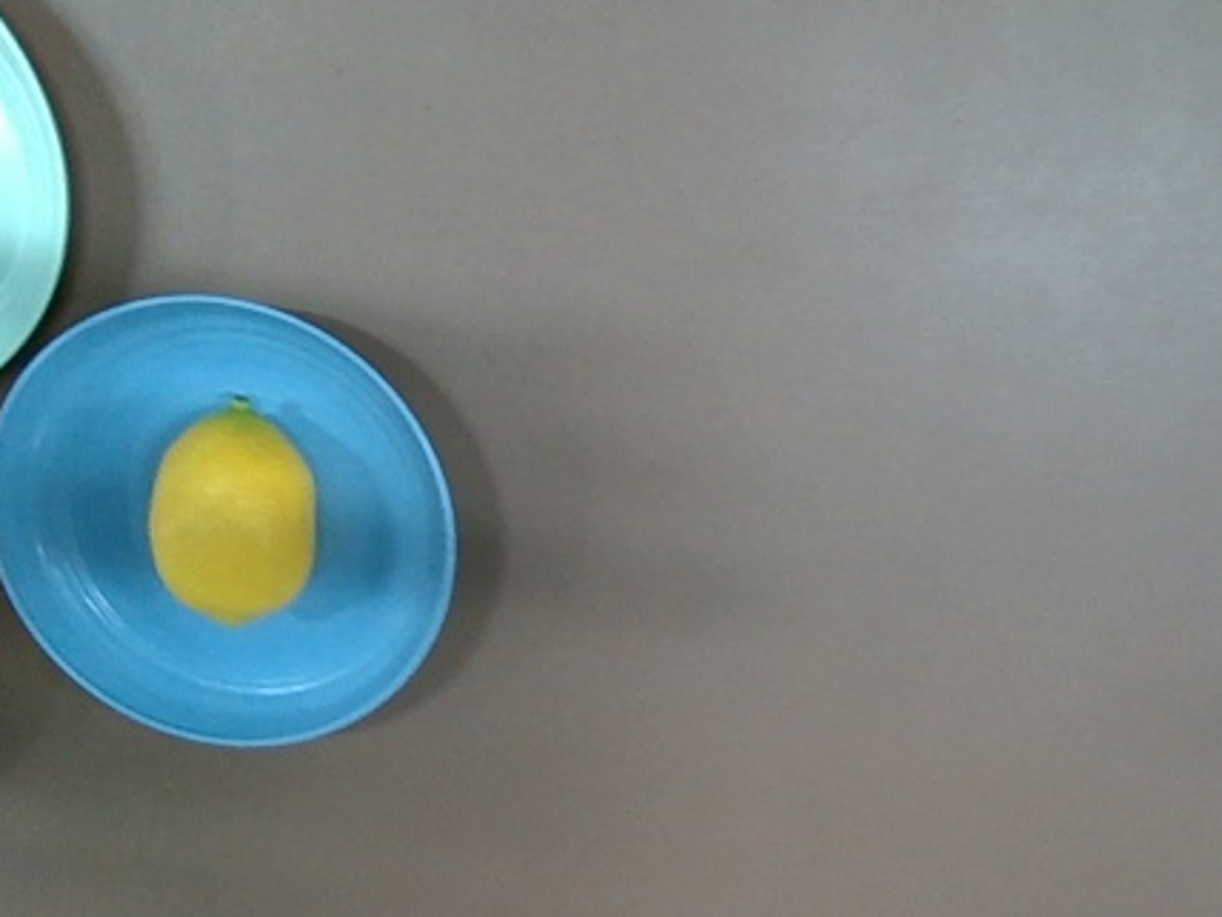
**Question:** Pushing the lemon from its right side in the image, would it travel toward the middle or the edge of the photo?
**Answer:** the edge

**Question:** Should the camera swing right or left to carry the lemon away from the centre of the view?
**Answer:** right

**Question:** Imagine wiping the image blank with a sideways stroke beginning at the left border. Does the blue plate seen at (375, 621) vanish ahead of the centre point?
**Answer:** yes

